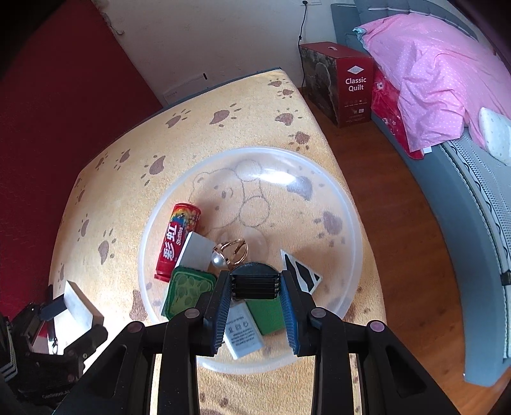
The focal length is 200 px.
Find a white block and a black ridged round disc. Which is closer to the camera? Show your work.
White block: at (198, 251), depth ≈ 18.8 cm
Black ridged round disc: at (255, 281), depth ≈ 11.4 cm
Comparison: 11.4 < 18.8
Closer to the camera: black ridged round disc
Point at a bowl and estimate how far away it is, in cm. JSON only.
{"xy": [351, 243], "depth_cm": 14.6}
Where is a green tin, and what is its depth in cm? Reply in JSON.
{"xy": [187, 292], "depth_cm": 15.3}
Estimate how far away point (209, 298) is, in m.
0.092
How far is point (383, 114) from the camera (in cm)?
89.5
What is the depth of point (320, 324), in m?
0.071
